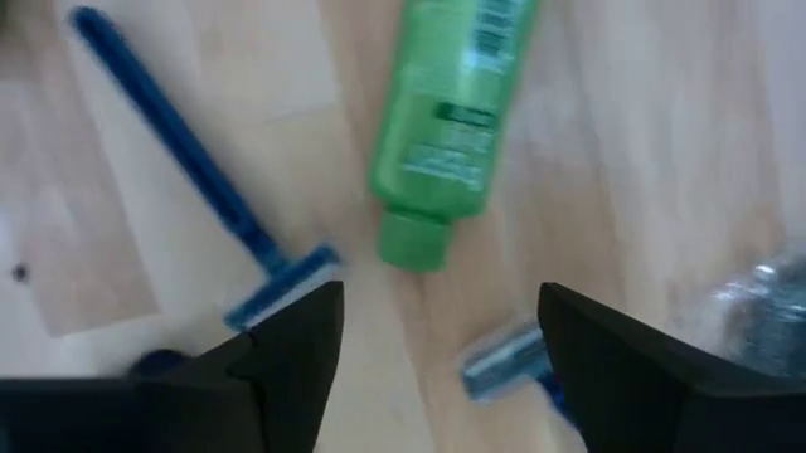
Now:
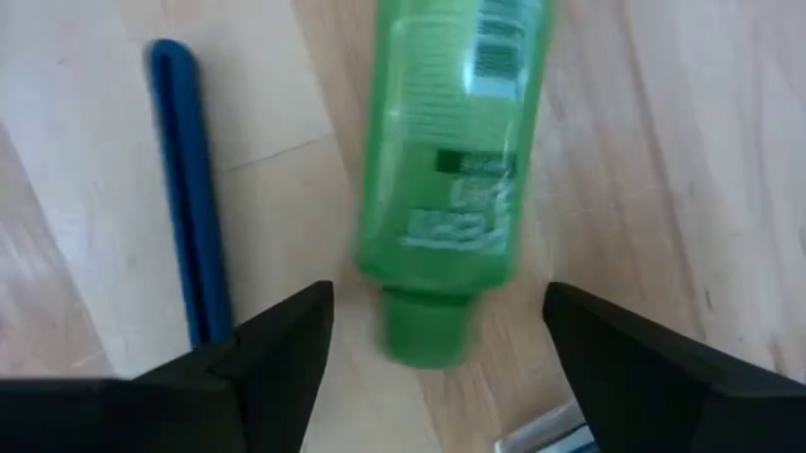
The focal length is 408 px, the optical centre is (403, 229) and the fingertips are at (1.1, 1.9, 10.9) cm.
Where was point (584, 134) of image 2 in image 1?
[537, 113]
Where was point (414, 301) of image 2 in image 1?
[406, 215]
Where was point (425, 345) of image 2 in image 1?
[414, 251]
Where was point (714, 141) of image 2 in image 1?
[633, 128]
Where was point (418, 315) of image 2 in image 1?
[409, 226]
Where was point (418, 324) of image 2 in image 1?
[409, 234]
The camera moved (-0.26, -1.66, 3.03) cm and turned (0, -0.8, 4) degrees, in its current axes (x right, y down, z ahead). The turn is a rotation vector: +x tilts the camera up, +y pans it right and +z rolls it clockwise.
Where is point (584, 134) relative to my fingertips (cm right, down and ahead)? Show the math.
In image 1: (537, 113)
Lens distortion: small
With the camera's turn undone = (537, 113) rotated by (0, 0.8, -4) degrees = (535, 103)
Disparity in x = 535 - 584 = -49 px
Pixels from centre = 535 - 403 = 132 px
Depth = (focal length * move right - pixels from centre * move ahead) / disparity = (408 * (-0.26) - 132 * 3.03) / (-49) = (-106.08 - 399.96) / (-49) = -506.04 / (-49) = 10.3 cm
Right of the camera = (x - centre x) * depth / focal length = (584 - 403) * 10.3 / 408 = 4.6 cm
Down from the camera = (y - centre y) * depth / focal length = (134 - 229) * 10.3 / 408 = -2.4 cm
Offset = (right, down, depth) - fingertips = (4.6, -2.4, 10.3) - (1.1, 1.9, 10.9) = (3.5, -4.3, -0.6) cm
Would closing now pinch that exact spot? no
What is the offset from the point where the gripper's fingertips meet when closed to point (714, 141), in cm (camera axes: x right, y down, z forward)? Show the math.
In image 1: (633, 128)
Lens distortion: small
With the camera's turn undone = (633, 128) rotated by (0, 0.8, -4) degrees = (633, 111)
Disparity in x = 633 - 714 = -81 px
Pixels from centre = 633 - 403 = 230 px
Depth = (focal length * move right - pixels from centre * move ahead) / disparity = (408 * (-0.26) - 230 * 3.03) / (-81) = (-106.08 - 696.9) / (-81) = -802.98 / (-81) = 9.9 cm
Right of the camera ~ 7.7 cm
Down from the camera ~ -2.2 cm
Offset = (right, down, depth) - fingertips = (7.7, -2.2, 9.9) - (1.1, 1.9, 10.9) = (6.6, -4.1, -1.0) cm
Would closing now pinch that exact spot? no
